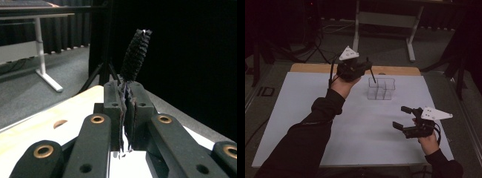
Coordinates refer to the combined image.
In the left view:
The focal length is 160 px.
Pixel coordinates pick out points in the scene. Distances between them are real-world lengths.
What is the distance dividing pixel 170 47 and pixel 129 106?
1.137 metres

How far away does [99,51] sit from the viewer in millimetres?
1491

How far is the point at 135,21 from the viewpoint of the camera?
1242mm

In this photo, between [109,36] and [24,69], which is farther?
[24,69]

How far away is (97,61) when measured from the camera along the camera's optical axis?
5.061 feet

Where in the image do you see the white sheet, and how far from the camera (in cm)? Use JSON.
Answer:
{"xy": [118, 167], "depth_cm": 36.3}

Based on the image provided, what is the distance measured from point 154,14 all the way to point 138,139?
1.203 meters

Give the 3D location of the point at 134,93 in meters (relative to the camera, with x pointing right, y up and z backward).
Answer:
(0.009, -0.003, -0.090)

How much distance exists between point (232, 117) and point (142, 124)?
3.826 feet

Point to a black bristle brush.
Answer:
(136, 56)

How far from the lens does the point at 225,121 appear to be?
1052mm

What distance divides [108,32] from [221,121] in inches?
41.30

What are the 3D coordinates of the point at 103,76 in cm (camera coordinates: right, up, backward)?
(-15.5, 12.3, -161.4)

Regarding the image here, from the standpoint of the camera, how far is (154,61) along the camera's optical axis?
49.13 inches

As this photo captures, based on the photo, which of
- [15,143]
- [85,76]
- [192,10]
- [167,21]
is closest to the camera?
[15,143]

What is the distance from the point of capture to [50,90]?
1.586 m

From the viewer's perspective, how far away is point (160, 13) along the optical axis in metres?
1.103

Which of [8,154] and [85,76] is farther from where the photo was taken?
[85,76]

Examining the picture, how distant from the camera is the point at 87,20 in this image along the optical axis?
2465 millimetres
